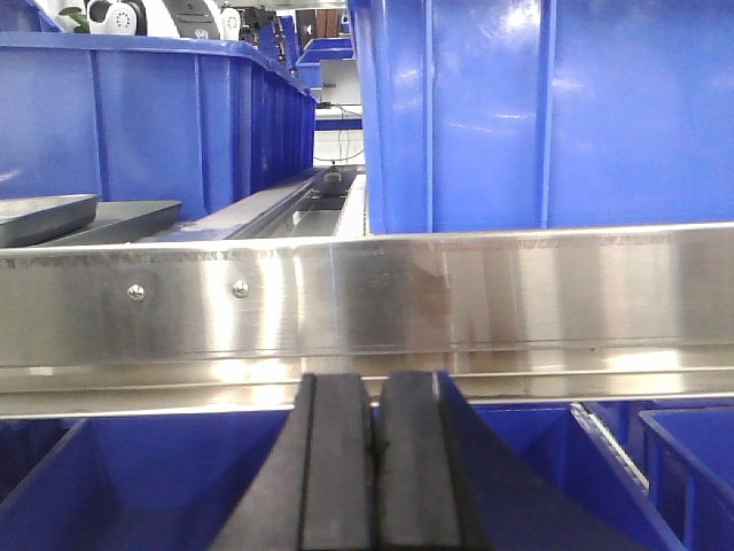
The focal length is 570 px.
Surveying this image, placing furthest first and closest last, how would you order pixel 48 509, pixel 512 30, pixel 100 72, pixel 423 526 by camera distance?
pixel 48 509
pixel 100 72
pixel 512 30
pixel 423 526

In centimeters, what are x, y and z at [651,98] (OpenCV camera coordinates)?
(15.6, -8.6, 31.2)

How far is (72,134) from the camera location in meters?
0.544

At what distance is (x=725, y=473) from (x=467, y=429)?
2.799 feet

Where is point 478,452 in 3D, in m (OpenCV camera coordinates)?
(0.017, 0.030, 0.085)

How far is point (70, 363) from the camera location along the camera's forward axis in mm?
315

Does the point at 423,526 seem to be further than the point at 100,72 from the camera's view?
No

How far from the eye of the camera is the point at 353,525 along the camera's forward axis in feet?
0.239

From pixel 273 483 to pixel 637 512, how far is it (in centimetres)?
74.9

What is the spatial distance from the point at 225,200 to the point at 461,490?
1.719ft

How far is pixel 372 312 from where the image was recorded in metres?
0.308

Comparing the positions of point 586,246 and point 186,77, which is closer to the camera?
point 586,246

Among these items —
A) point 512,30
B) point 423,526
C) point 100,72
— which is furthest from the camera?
point 100,72

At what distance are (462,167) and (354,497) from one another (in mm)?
266

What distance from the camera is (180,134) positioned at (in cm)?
55.3

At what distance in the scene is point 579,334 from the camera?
0.311 meters

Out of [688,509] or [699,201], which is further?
[688,509]

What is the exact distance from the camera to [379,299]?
0.307m

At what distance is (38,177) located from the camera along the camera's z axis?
54.5 cm

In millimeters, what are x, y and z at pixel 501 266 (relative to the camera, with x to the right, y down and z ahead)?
(73, 6, 306)

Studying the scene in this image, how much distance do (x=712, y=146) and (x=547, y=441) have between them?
69.1 centimetres

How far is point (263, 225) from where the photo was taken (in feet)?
1.447

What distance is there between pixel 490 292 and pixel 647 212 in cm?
10.2
